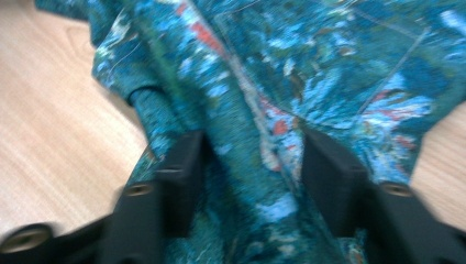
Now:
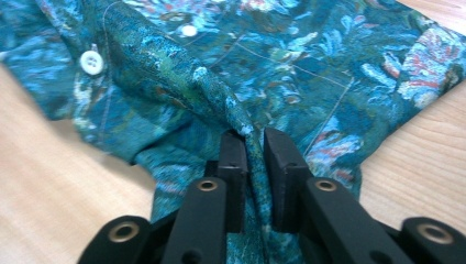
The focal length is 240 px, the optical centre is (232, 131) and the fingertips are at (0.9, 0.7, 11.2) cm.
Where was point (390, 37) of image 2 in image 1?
out of view
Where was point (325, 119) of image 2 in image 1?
[387, 75]
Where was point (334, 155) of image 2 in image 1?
[396, 118]
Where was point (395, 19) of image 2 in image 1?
out of view
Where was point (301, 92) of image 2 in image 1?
[359, 43]
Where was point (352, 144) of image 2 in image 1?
[419, 107]
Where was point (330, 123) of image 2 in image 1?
[393, 81]
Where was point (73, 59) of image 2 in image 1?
out of view
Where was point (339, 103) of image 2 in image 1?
[406, 58]
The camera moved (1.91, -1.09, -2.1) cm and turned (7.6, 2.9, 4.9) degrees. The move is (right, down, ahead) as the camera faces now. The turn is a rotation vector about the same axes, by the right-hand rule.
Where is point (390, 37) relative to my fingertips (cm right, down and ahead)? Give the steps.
In image 1: out of view, so can't triangulate
Estimated depth ≈ 18.2 cm
Right of the camera = (x - centre x) × depth / focal length = (390 - 232) × 18.2 / 240 = 12.0 cm
Down from the camera = (y - centre y) × depth / focal length = (37 - 131) × 18.2 / 240 = -7.1 cm
Offset = (right, down, depth) - fingertips = (12.0, -7.1, 18.2) - (0.9, 0.7, 11.2) = (11.1, -7.8, 7.0) cm
Between the fingers? no
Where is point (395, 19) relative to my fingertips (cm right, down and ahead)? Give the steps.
In image 1: out of view, so can't triangulate
Estimated depth ≈ 19.2 cm
Right of the camera ≈ 13.2 cm
Down from the camera ≈ -9.1 cm
Offset = (right, down, depth) - fingertips = (13.2, -9.1, 19.2) - (0.9, 0.7, 11.2) = (12.3, -9.8, 8.0) cm
Between the fingers? no
